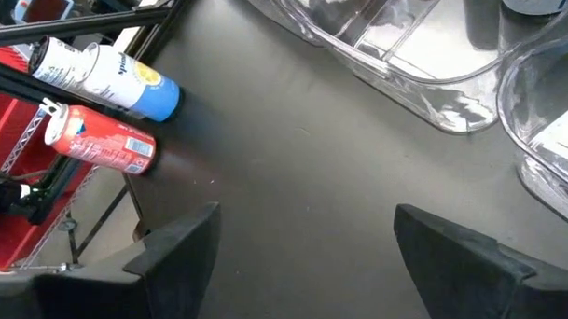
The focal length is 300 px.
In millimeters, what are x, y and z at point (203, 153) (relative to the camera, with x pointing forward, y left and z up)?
(391, 104, 8)

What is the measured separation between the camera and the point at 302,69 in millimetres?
337

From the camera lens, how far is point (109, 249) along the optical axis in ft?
6.453

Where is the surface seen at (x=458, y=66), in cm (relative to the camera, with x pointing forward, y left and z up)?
(24.5, -14.1, 7.5)

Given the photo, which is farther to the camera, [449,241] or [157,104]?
[157,104]

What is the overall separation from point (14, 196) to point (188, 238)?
27.80 inches

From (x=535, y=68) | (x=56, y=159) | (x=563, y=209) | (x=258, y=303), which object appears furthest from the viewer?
(x=56, y=159)

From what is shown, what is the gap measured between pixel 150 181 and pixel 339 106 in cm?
30.0

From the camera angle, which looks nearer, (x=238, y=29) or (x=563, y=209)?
(x=563, y=209)

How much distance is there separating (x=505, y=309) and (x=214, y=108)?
38.2 centimetres

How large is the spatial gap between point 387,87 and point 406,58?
0.030m

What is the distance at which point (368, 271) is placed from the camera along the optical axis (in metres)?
0.240

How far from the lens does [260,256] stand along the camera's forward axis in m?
0.300

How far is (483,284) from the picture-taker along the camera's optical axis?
0.066 meters

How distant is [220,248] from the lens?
331mm

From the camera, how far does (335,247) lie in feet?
0.856

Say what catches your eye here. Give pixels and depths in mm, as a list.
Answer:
- loose red can [103, 144]: 380 mm
- loose blue can [106, 78]: 366 mm

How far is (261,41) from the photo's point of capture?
389 millimetres
